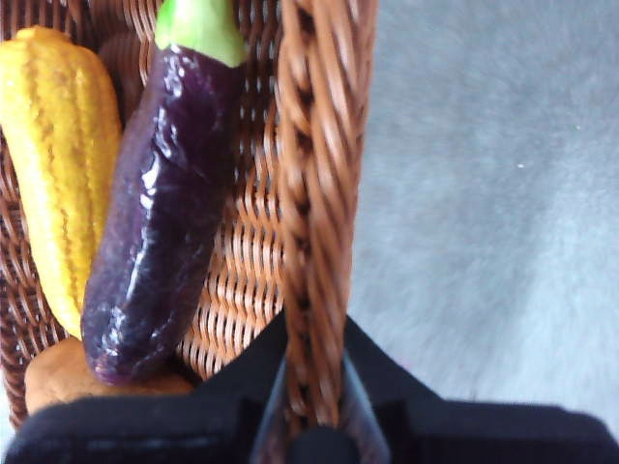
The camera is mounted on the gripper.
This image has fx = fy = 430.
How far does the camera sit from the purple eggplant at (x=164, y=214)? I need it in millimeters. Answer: approximately 141 mm
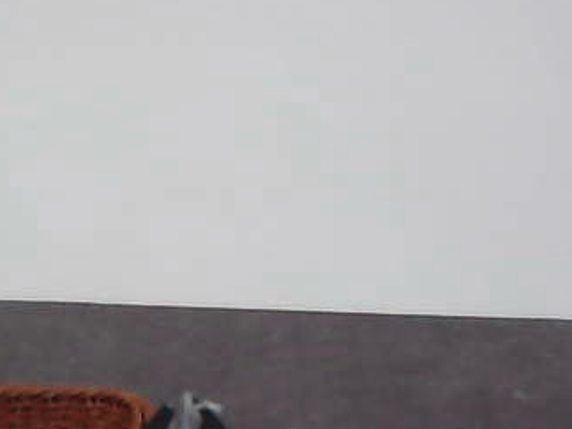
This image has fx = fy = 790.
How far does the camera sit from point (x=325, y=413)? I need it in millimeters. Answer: approximately 586 mm
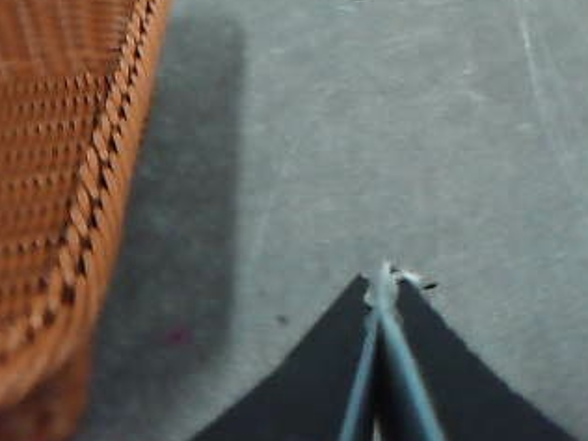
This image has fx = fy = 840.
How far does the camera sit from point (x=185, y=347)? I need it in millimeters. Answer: approximately 297 mm
